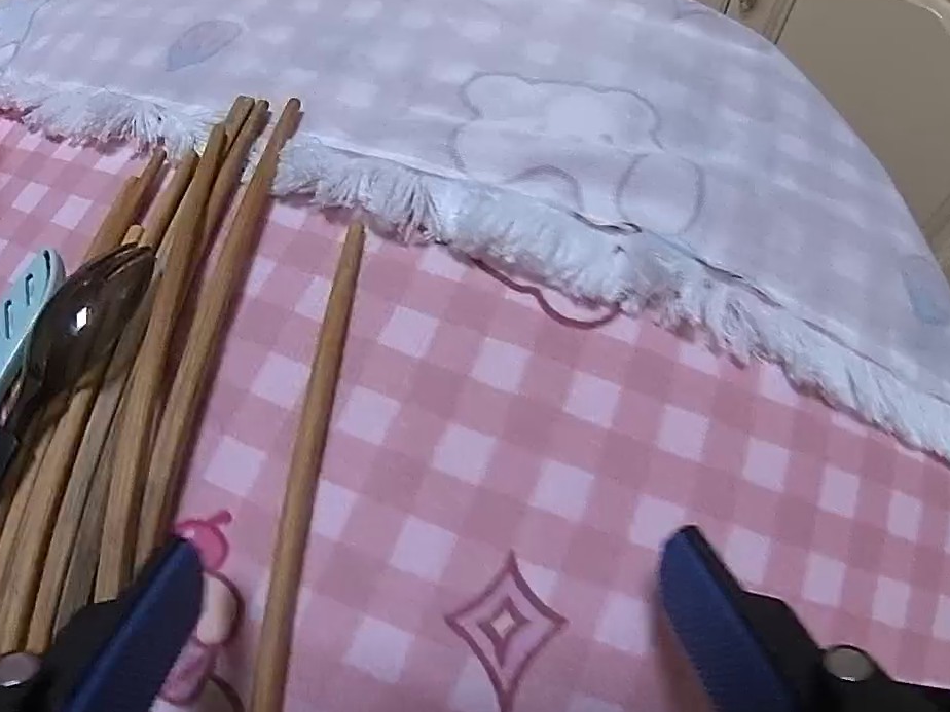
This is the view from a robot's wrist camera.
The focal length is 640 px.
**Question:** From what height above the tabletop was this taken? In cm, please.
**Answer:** 14.1 centimetres.

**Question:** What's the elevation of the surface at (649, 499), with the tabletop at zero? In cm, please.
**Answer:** 0.0 centimetres.

